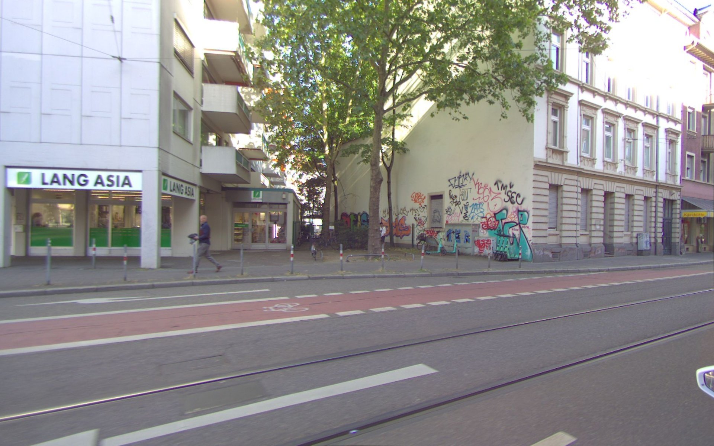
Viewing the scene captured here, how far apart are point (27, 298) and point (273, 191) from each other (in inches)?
554

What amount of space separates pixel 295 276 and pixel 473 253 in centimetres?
1088

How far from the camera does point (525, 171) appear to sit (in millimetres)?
16829

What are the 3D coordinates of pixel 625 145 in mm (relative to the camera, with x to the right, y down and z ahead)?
(15885, -4626, 21877)

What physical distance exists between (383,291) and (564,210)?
13430 mm

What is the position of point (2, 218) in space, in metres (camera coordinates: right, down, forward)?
(-11.49, -0.21, 11.77)

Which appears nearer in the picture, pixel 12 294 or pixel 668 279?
pixel 12 294

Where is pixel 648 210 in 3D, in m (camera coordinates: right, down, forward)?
(18.05, -0.93, 22.89)

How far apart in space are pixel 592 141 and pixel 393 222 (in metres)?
12.5

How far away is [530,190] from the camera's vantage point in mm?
16670

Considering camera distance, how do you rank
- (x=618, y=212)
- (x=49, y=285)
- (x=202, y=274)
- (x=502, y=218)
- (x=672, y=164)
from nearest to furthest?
(x=49, y=285)
(x=202, y=274)
(x=502, y=218)
(x=618, y=212)
(x=672, y=164)

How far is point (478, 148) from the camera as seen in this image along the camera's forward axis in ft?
62.7

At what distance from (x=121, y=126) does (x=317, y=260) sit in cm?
815

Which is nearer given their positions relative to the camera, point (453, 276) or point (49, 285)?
point (49, 285)

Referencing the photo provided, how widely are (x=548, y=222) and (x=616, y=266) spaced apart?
334 cm

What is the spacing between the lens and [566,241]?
59.5 feet

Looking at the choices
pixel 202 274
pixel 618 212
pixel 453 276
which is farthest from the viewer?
pixel 618 212

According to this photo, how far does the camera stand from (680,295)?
8365 millimetres

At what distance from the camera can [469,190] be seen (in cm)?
1963

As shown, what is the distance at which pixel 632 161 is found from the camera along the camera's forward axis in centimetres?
2169

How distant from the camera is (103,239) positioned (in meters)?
16.1

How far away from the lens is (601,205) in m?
20.9

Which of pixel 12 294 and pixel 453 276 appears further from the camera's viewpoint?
pixel 453 276
